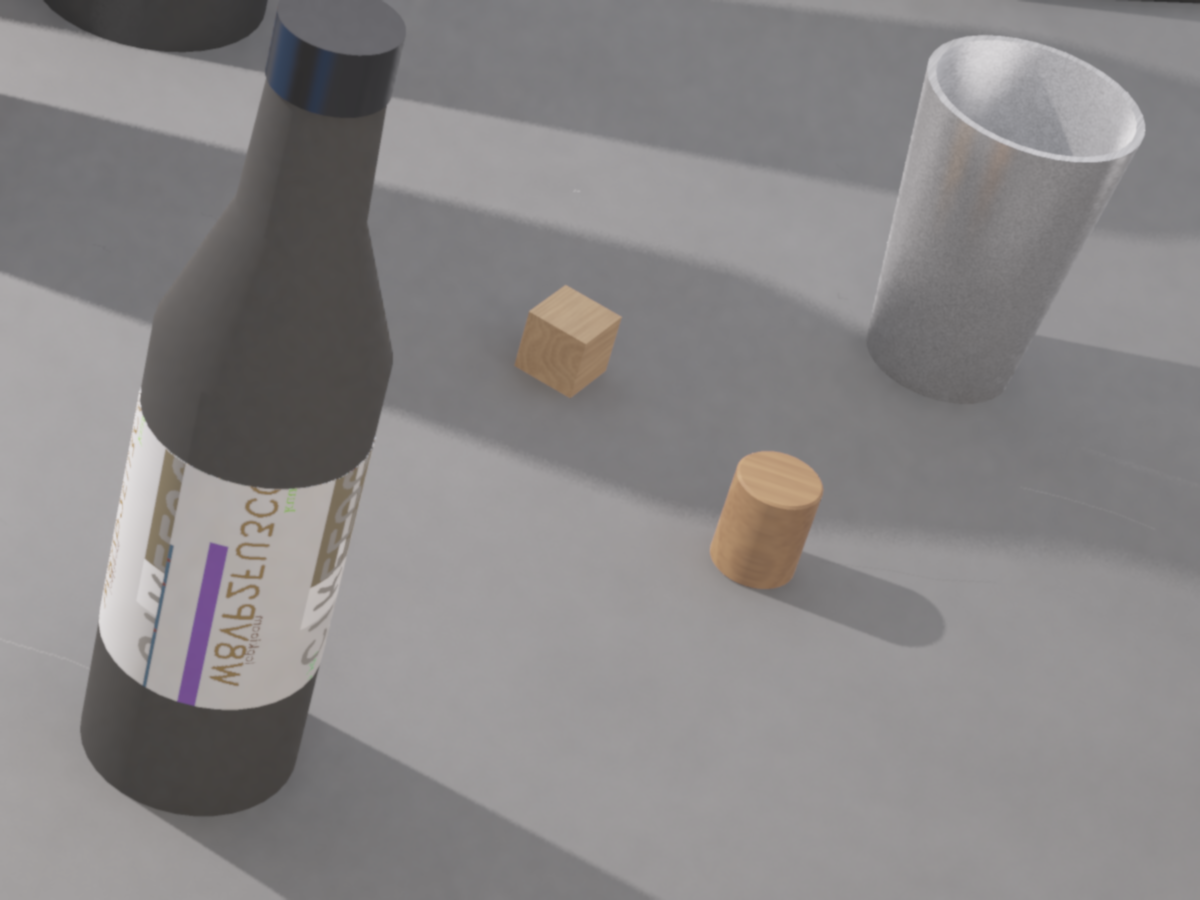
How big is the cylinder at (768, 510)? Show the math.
Real span ~ 4.2 cm
Opposite edges: (742, 584), (789, 455)
Span in pixels = sqrt((789 - 742)**2 + (584 - 455)**2) = 137 px
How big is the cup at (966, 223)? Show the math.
Real span ~ 12.4 cm
Opposite edges: (885, 373), (1061, 52)
Span in pixels = sqrt((1061 - 885)**2 + (373 - 52)**2) = 366 px
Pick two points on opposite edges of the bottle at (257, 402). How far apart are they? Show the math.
Real span ~ 5.9 cm
Opposite edges: (142, 381), (377, 425)
Span in pixels = sqrt((377 - 142)**2 + (425 - 381)**2) = 239 px
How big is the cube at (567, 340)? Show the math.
Real span ~ 3.1 cm
Opposite edges: (543, 382), (590, 300)
Span in pixels = sqrt((590 - 543)**2 + (382 - 300)**2) = 95 px
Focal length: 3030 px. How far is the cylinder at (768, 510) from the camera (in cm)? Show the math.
Distance from the camera = focal length * real span / span in pixels = 3030 * 4.2 / 137 = 92.9 cm
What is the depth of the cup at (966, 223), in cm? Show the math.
Distance from the camera = focal length * real span / span in pixels = 3030 * 12.4 / 366 = 102.7 cm
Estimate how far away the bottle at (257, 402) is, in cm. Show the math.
Distance from the camera = focal length * real span / span in pixels = 3030 * 5.9 / 239 = 74.8 cm
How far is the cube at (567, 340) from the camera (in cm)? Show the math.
Distance from the camera = focal length * real span / span in pixels = 3030 * 3.1 / 95 = 98.9 cm
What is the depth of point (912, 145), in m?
1.011
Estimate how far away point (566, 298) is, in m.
1.000
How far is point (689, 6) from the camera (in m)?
1.222
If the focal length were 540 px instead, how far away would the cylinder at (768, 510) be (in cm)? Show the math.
Distance from the camera = focal length * real span / span in pixels = 540 * 4.2 / 137 = 16.6 cm
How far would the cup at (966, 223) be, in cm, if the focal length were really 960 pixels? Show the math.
Distance from the camera = focal length * real span / span in pixels = 960 * 12.4 / 366 = 32.5 cm
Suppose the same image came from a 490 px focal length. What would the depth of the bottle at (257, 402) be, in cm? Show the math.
Distance from the camera = focal length * real span / span in pixels = 490 * 5.9 / 239 = 12.1 cm
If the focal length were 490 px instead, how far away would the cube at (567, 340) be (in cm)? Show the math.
Distance from the camera = focal length * real span / span in pixels = 490 * 3.1 / 95 = 16.0 cm
